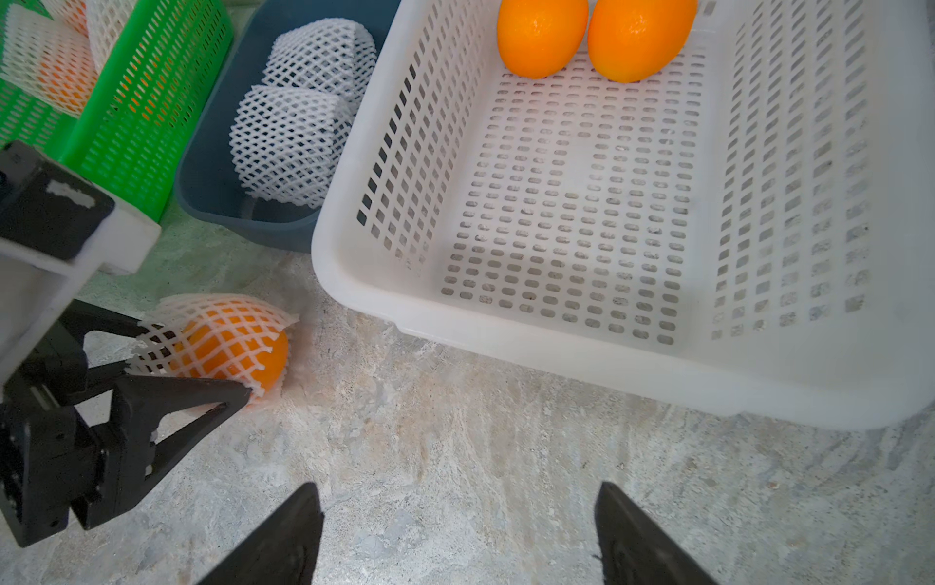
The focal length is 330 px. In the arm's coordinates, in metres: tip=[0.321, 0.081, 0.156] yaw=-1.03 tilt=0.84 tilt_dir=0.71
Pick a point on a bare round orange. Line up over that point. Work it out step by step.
Bare round orange: pixel (540, 27)
Spot straight below the gripper: (491, 464)
Offset right in the image: about 0.053 m
Offset up in the image: about 0.304 m
Image right, in the arm's axes = (cos(yaw), sin(yaw)) = (cos(-1.03), sin(-1.03)) = (0.515, -0.857)
Image up, in the arm's axes = (-sin(yaw), cos(yaw)) = (0.857, 0.515)
Move = offset right * image right + offset up * image up = 0.053 * (0.515, -0.857) + 0.304 * (0.857, 0.515) = (0.288, 0.111) m
Goal = tip + move = (0.321, 0.081) + (0.288, 0.111) = (0.609, 0.192) m
Distance to move = sqrt(0.288^2 + 0.111^2) = 0.309 m
Lined up before moving (within 0.02 m)? 0.309 >= 0.02, so no
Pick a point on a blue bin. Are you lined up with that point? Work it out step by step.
Blue bin: pixel (212, 196)
Spot straight below the gripper: (491, 464)
Offset right in the image: about -0.236 m
Offset up in the image: about 0.200 m
Image right, in the arm's axes = (cos(yaw), sin(yaw)) = (cos(-1.03), sin(-1.03)) = (0.515, -0.857)
Image up, in the arm's axes = (-sin(yaw), cos(yaw)) = (0.857, 0.515)
Move = offset right * image right + offset up * image up = -0.236 * (0.515, -0.857) + 0.200 * (0.857, 0.515) = (0.050, 0.305) m
Goal = tip + move = (0.321, 0.081) + (0.050, 0.305) = (0.371, 0.386) m
Distance to move = sqrt(0.050^2 + 0.305^2) = 0.309 m
Lined up (within 0.02 m)? 0.309 >= 0.02, so no
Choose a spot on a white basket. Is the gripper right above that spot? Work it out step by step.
White basket: pixel (673, 238)
Spot straight below the gripper: (491, 464)
Offset right in the image: about 0.140 m
Offset up in the image: about 0.146 m
Image right, in the arm's axes = (cos(yaw), sin(yaw)) = (cos(-1.03), sin(-1.03)) = (0.515, -0.857)
Image up, in the arm's axes = (-sin(yaw), cos(yaw)) = (0.857, 0.515)
Move = offset right * image right + offset up * image up = 0.140 * (0.515, -0.857) + 0.146 * (0.857, 0.515) = (0.197, -0.045) m
Goal = tip + move = (0.321, 0.081) + (0.197, -0.045) = (0.518, 0.036) m
Distance to move = sqrt(0.197^2 + (-0.045)^2) = 0.202 m
Lined up (within 0.02 m)? 0.202 >= 0.02, so no
